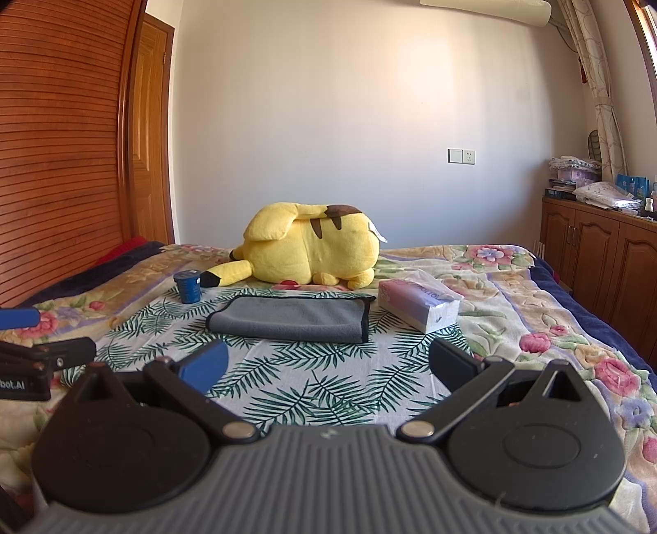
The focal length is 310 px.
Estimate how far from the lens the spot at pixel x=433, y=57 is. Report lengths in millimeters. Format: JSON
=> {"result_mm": 1400}
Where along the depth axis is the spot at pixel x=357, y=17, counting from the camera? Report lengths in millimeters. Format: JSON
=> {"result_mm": 1377}
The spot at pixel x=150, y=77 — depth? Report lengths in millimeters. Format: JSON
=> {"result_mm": 1427}
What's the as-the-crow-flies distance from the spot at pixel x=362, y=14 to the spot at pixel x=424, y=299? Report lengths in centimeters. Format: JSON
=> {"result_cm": 182.7}
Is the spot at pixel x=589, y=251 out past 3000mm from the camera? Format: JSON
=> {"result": false}
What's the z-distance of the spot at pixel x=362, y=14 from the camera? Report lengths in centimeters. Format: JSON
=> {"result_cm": 136.9}
